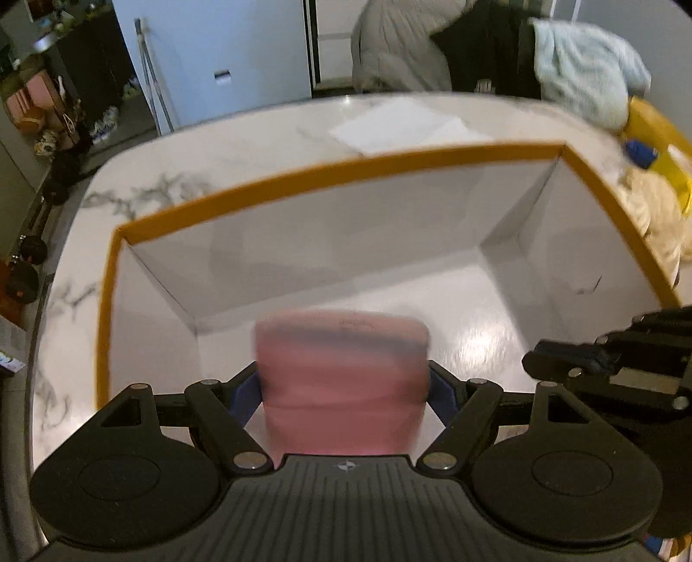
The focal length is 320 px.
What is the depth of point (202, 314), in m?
0.227
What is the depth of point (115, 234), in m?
0.137
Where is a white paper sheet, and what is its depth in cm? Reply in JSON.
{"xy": [402, 123], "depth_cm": 36.5}
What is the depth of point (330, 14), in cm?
120.3
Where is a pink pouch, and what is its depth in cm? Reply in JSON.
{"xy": [344, 379], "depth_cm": 12.1}
